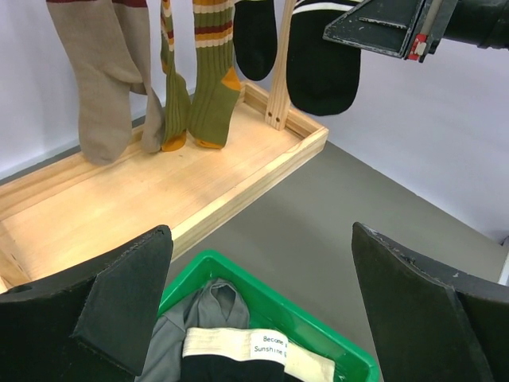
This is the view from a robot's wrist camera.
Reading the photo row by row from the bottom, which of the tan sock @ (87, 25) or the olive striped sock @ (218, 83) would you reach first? the olive striped sock
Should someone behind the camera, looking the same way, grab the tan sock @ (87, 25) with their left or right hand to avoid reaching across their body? left
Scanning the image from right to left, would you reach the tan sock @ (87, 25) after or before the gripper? after
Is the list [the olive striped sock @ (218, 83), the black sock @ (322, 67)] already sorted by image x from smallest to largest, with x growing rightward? yes
